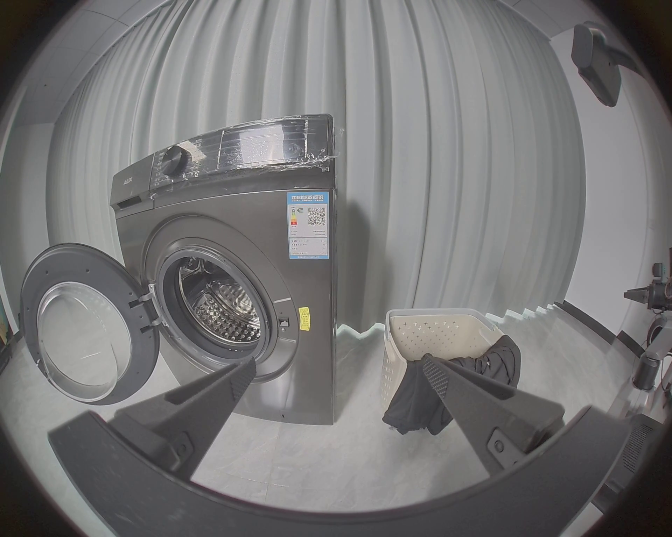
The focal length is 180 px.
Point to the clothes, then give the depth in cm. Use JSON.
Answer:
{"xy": [418, 397], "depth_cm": 36.9}

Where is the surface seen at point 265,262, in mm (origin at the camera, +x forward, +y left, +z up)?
(315, 127, 11)

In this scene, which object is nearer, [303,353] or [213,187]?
[213,187]

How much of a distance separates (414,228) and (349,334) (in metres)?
0.675

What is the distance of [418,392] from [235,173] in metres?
0.596

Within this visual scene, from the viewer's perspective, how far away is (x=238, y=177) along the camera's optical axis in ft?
0.843

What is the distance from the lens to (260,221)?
0.286m

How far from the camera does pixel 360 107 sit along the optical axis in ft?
2.135

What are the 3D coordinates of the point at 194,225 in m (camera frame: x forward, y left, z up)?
(0.297, 0.277, 0.084)

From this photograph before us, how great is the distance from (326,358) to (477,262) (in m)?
0.983

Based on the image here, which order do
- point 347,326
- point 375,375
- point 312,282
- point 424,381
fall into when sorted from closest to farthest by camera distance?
point 312,282, point 424,381, point 375,375, point 347,326

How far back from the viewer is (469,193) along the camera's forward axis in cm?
78.4

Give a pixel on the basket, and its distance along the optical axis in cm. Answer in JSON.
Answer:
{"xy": [433, 329], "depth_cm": 62.4}

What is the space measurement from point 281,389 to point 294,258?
1.230 feet

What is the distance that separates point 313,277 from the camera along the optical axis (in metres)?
0.318

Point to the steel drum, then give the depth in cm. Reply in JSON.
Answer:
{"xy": [217, 308], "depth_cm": 62.9}

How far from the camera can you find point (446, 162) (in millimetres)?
720

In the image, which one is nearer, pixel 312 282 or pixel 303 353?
pixel 312 282

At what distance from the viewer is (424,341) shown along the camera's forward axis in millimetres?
643

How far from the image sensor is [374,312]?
3.249 feet
